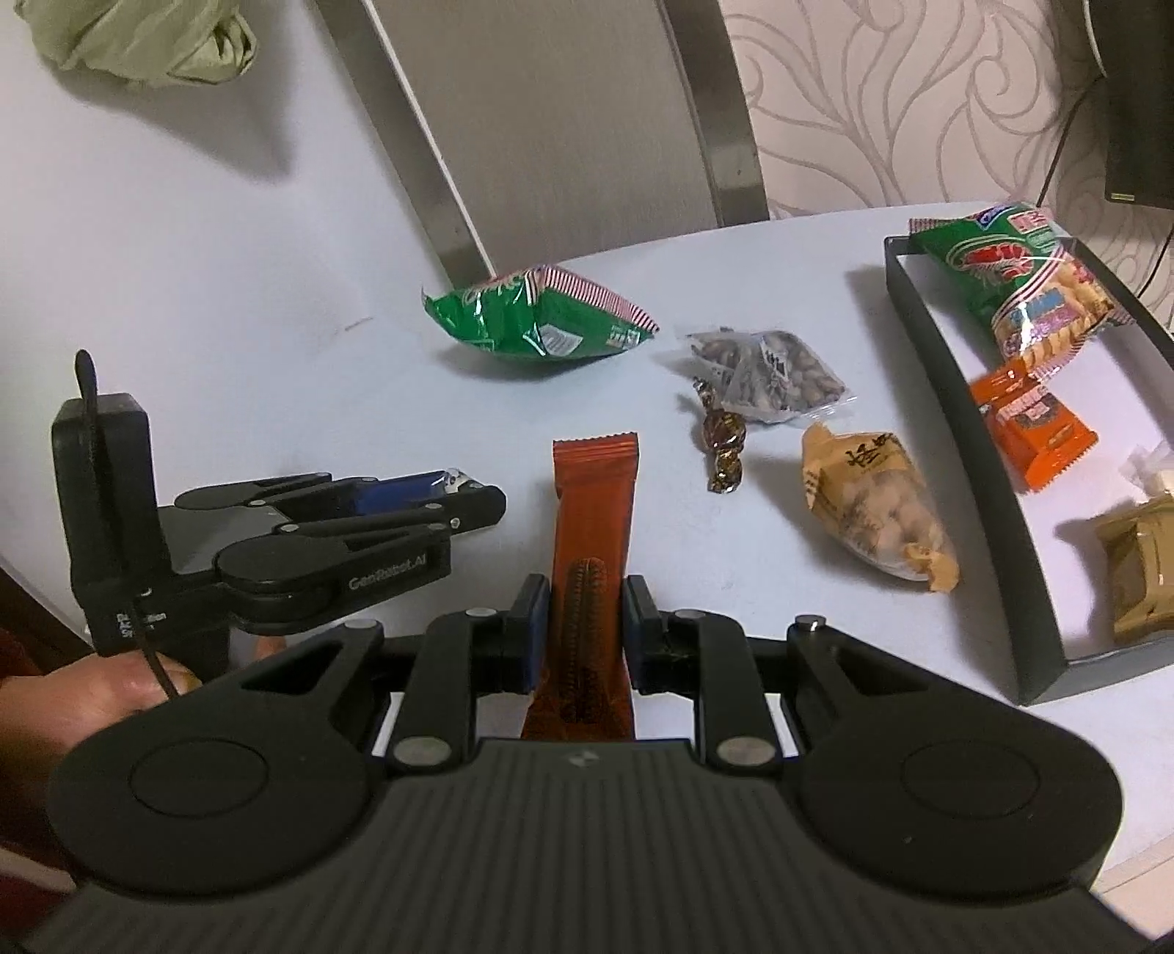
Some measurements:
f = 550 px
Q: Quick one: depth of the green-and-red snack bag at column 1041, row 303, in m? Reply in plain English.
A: Looking through the camera, the green-and-red snack bag at column 1041, row 303 is about 0.224 meters away.
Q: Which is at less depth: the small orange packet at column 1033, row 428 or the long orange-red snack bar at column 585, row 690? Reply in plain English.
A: Comparing the small orange packet at column 1033, row 428 with the long orange-red snack bar at column 585, row 690, the nearer to the camera is the long orange-red snack bar.
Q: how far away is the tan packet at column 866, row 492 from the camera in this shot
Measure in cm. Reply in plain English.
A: Looking through the camera, the tan packet at column 866, row 492 is about 19.0 centimeters away.
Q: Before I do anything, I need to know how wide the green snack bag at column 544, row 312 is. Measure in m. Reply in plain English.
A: The width across the green snack bag at column 544, row 312 works out to 0.057 meters.
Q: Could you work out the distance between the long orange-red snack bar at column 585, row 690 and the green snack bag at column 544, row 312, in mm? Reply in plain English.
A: A straight line from the long orange-red snack bar at column 585, row 690 to the green snack bag at column 544, row 312 would be 238 millimeters long.
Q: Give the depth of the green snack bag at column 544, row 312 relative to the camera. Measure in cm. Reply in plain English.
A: Measured from the camera, the green snack bag at column 544, row 312 is 31.1 centimeters away.
